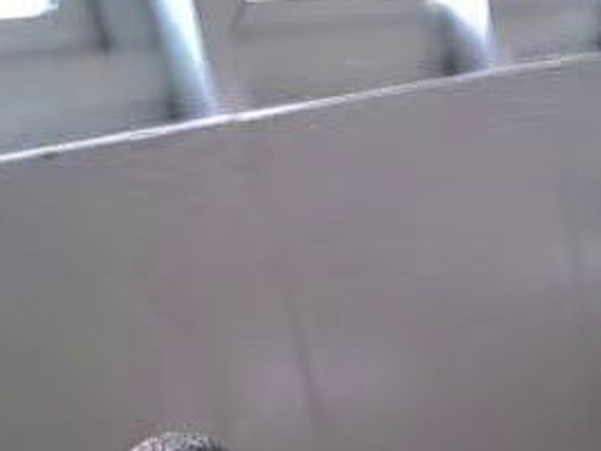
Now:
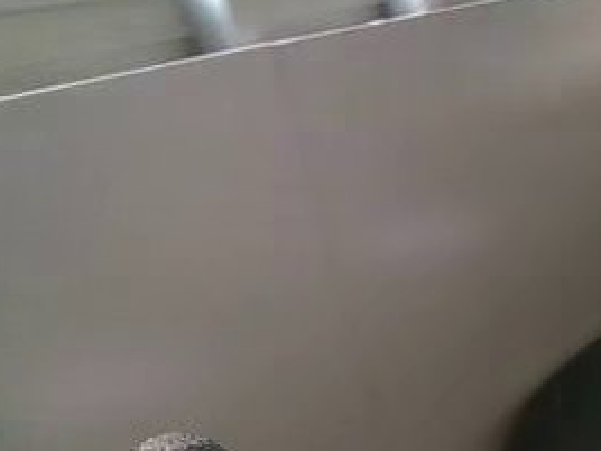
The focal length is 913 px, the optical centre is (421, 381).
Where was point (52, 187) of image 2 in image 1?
[379, 188]
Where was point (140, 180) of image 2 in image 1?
[444, 187]
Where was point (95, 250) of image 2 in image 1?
[406, 249]
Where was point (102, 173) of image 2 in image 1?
[416, 178]
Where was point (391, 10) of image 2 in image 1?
out of view
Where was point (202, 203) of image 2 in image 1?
[489, 212]
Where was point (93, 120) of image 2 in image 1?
[414, 128]
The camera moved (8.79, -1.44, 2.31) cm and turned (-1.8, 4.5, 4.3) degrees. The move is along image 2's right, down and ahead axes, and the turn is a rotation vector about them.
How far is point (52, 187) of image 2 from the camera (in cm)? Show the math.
Match in image 1: (379, 188)
Lens distortion: small
Without the rotation = (379, 188) rotated by (1.8, -4.5, -4.3) degrees = (291, 163)
Shift in x = 291 − 52 = 239 px
Pixels from centre = 291 − 421 = -130 px
Depth = (focal length × move right − pixels from centre × move ahead) ÷ shift = (913 × 8.79 − (-130) × 2.31) ÷ 239 = (8025.27 − (-300.3)) ÷ 239 = 8325.57 ÷ 239 = 34.8 cm
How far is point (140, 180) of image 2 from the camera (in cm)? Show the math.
Match in image 1: (444, 187)
Lens distortion: small
Without the rotation = (444, 187) rotated by (1.8, -4.5, -4.3) degrees = (356, 158)
Shift in x = 356 − 140 = 216 px
Pixels from centre = 356 − 421 = -65 px
Depth = (focal length × move right − pixels from centre × move ahead) ÷ shift = (913 × 8.79 − (-65) × 2.31) ÷ 216 = (8025.27 − (-150.15)) ÷ 216 = 8175.42 ÷ 216 = 37.8 cm
